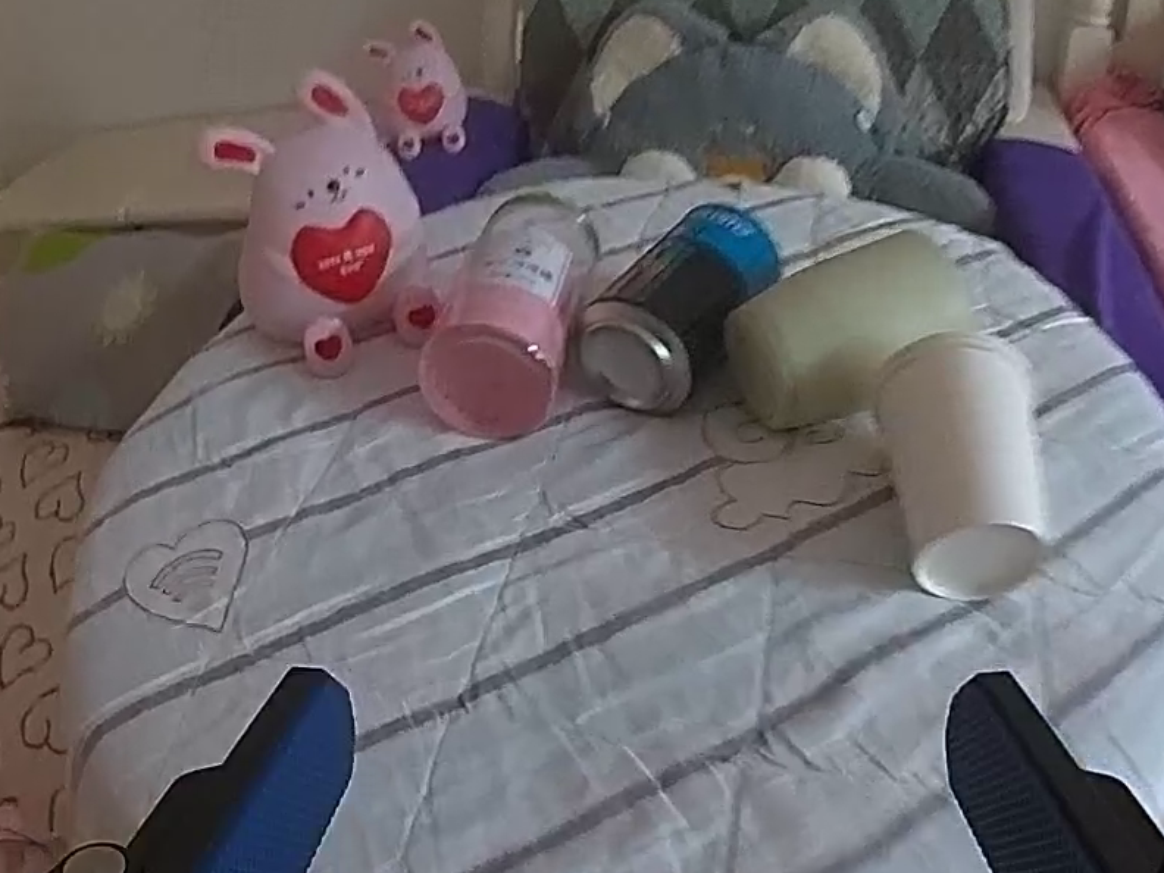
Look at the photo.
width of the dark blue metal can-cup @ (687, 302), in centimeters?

I'd say 6.1 centimeters.

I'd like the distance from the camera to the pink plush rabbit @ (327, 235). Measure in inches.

It's roughly 18.0 inches from the lens.

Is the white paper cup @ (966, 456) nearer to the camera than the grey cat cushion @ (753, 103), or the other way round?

Going with the white paper cup.

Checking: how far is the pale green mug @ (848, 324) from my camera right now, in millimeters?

391 millimeters or so.

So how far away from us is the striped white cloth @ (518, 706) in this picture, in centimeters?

31.9 centimeters or so.

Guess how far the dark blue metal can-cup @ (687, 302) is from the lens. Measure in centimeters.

The dark blue metal can-cup @ (687, 302) sits about 42.1 centimeters away.

